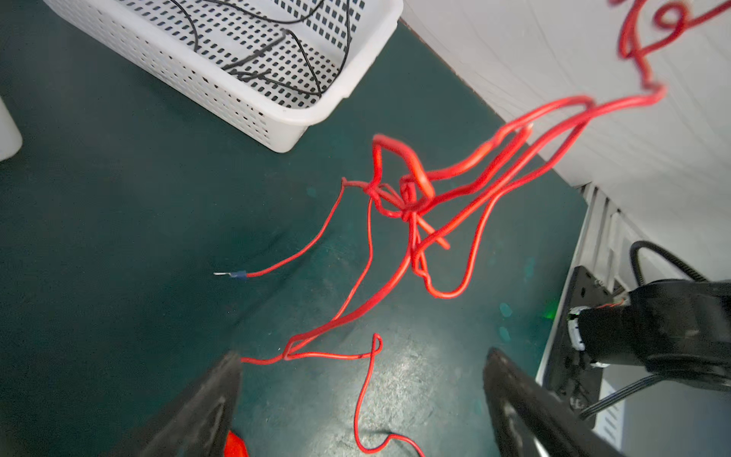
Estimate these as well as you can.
* **depth to the surface at (558, 337):** 34 centimetres
* **the surface at (108, 27) ↔ the surface at (655, 132) distance:** 73 centimetres
* **the surface at (74, 151) compared to the surface at (655, 132), nearer:** the surface at (74, 151)
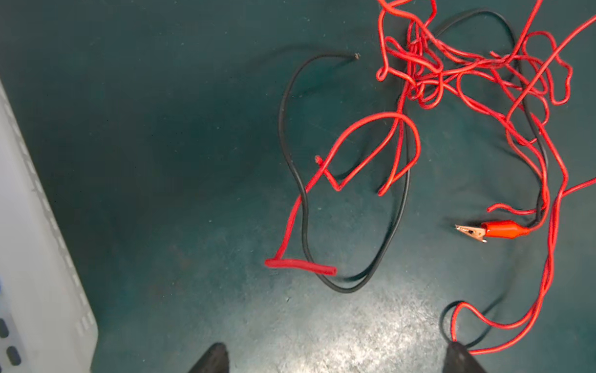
* **depth to the surface at (405, 65):** 25 centimetres
* **the surface at (405, 65) ↔ the surface at (497, 46) distance:** 9 centimetres
* **the surface at (496, 11) compared to the surface at (244, 356), nearer:** the surface at (244, 356)
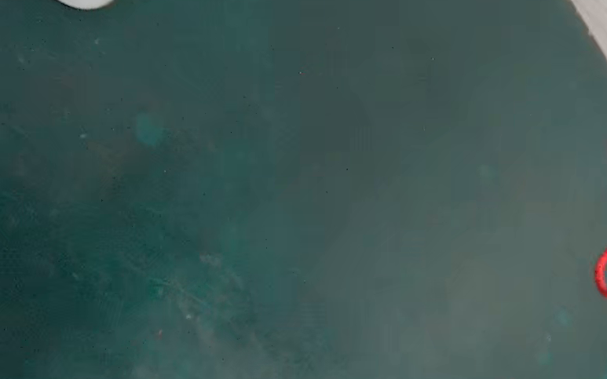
* **depth to the surface at (115, 32):** 25 centimetres
* **the surface at (468, 373) ↔ the surface at (319, 119) distance:** 15 centimetres
* **the surface at (521, 38) compared to the surface at (337, 344), nearer:** the surface at (337, 344)
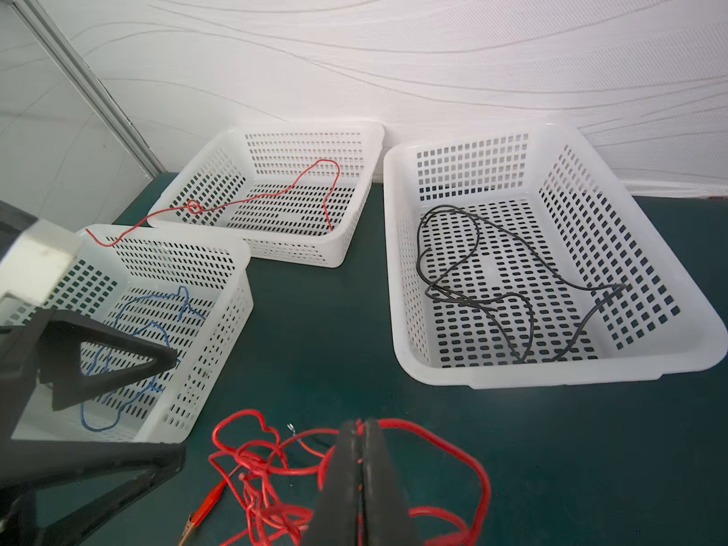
* **depth to the surface at (527, 209):** 48 centimetres
* **the surface at (587, 207) ↔ the surface at (565, 499) distance:** 30 centimetres
* **the surface at (565, 499) compared to the surface at (687, 105), nearer:** the surface at (565, 499)
